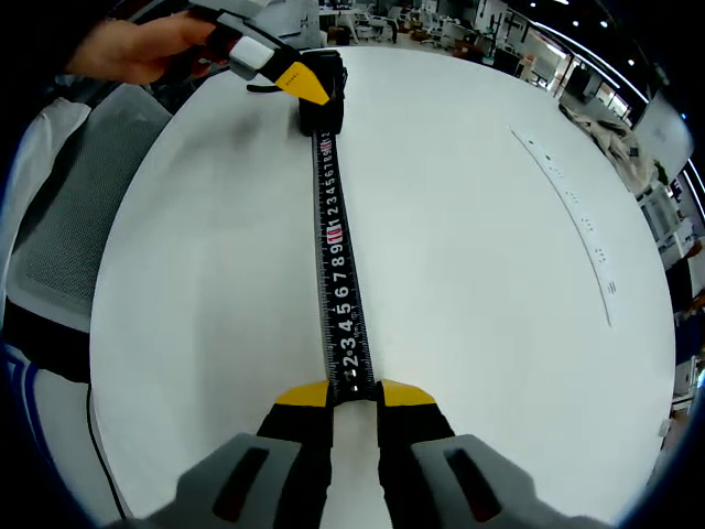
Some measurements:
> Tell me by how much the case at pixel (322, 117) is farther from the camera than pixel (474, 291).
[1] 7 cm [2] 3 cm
2
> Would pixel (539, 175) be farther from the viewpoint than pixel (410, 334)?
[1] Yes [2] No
1
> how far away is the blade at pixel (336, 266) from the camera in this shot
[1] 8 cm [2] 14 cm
2
